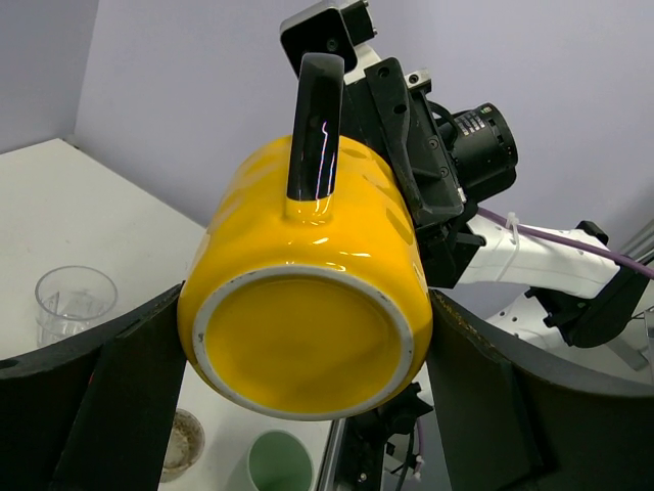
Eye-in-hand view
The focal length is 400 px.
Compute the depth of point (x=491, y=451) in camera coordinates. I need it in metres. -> About 0.087 m
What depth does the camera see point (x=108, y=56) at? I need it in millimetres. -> About 730 mm
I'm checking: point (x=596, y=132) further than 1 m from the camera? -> No
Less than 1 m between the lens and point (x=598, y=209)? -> Yes
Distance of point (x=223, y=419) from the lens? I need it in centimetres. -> About 53.4 cm
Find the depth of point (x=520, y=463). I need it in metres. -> About 0.074 m
